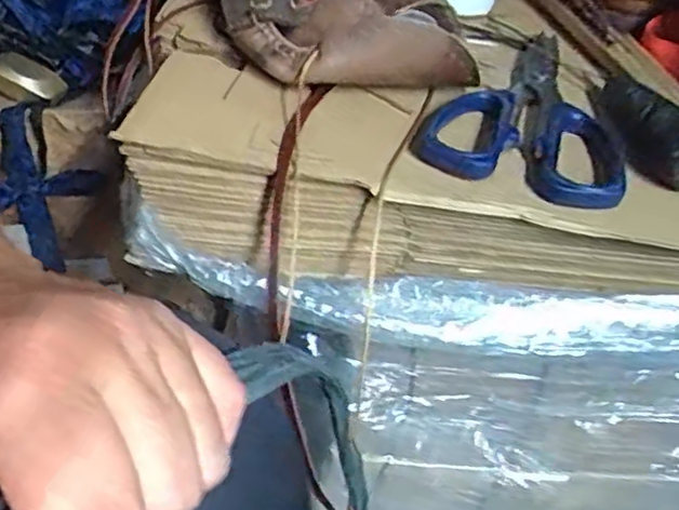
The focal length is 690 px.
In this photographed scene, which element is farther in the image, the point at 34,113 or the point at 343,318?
the point at 34,113

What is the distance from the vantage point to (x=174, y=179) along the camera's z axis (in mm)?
308

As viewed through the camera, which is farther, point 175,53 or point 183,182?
point 175,53

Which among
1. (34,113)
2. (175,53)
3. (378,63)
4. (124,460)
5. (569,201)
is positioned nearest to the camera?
(124,460)

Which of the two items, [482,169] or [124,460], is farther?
[482,169]

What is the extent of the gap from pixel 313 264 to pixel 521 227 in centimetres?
9.3

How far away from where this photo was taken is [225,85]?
0.358 meters

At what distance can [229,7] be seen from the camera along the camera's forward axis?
355 millimetres

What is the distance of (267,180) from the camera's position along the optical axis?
0.994ft

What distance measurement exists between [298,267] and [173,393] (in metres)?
0.146

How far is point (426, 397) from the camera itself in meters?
0.321

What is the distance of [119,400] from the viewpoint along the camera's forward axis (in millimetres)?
156

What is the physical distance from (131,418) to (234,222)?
0.162 metres

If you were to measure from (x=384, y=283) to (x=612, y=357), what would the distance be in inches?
4.09

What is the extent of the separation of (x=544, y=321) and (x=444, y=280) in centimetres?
4.5

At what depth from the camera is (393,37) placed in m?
0.315

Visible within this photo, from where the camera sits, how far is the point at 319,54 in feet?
1.080

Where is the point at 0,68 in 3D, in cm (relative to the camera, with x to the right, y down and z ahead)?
(-24.1, -13.3, 49.1)

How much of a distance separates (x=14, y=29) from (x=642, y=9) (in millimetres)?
441

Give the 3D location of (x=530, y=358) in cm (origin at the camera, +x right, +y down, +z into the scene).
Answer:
(8.4, 4.6, 30.5)

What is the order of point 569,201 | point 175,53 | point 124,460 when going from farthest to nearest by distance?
point 175,53 → point 569,201 → point 124,460

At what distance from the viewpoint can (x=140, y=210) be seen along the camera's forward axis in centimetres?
30.3

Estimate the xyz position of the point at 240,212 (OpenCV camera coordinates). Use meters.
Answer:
(-0.044, -0.019, 0.308)
